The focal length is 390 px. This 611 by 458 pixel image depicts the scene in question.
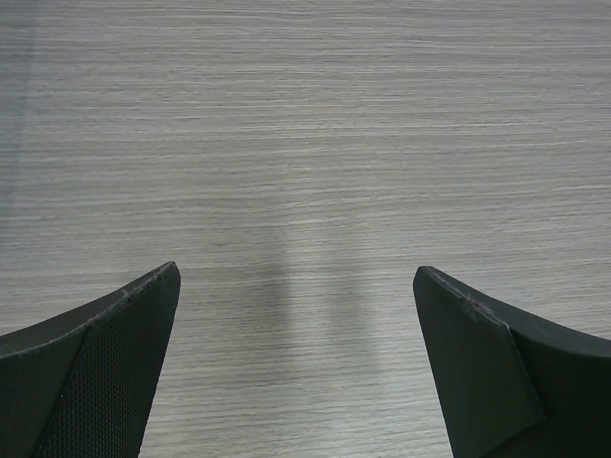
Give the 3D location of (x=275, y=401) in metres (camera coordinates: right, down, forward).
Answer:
(-0.018, 0.102, 0.233)

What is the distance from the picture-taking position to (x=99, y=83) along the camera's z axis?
27.3 cm

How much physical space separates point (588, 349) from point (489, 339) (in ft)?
0.081

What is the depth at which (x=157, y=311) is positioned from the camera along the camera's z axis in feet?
0.418

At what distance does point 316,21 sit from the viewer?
0.297 meters

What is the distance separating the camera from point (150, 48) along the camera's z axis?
0.924 feet

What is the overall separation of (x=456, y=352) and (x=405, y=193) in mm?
169

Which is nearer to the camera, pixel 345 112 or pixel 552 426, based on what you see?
pixel 552 426

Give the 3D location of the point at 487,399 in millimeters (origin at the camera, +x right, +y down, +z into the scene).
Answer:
(45, 42, 95)

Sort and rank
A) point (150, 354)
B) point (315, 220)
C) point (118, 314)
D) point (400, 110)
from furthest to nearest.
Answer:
1. point (400, 110)
2. point (315, 220)
3. point (150, 354)
4. point (118, 314)

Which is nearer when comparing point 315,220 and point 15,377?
point 15,377

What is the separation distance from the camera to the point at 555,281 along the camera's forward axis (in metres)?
0.262

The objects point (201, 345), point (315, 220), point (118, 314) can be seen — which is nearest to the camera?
point (118, 314)

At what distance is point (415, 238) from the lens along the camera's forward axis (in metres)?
0.262

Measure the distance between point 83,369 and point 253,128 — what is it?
0.700 feet

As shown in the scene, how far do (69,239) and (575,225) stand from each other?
1.117ft

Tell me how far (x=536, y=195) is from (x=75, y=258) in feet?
1.024

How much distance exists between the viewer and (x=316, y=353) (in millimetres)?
241

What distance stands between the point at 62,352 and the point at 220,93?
0.233 m

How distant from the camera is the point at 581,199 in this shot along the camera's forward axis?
27.8cm

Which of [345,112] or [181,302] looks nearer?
[181,302]

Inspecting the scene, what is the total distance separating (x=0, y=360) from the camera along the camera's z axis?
0.065m

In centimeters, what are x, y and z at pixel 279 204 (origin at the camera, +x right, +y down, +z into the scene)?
(-1.7, -1.6, 26.1)
